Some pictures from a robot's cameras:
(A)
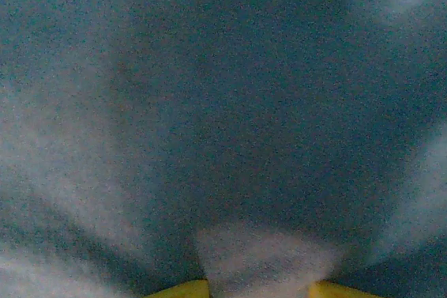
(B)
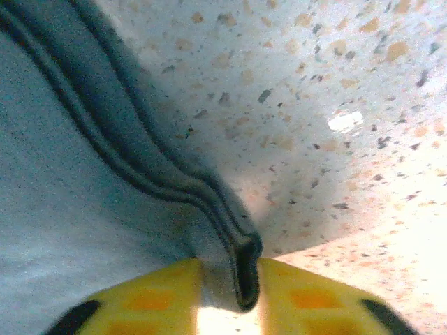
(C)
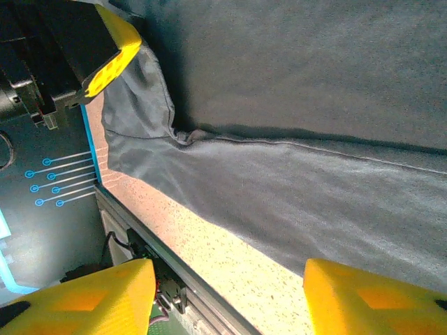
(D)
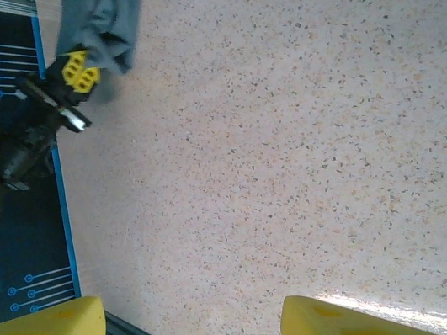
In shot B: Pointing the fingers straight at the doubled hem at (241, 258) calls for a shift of 0.4 centimeters right and 0.8 centimeters up.
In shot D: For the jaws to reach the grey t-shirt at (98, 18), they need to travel 11.7 centimeters left, 8.4 centimeters up and 40.4 centimeters forward.
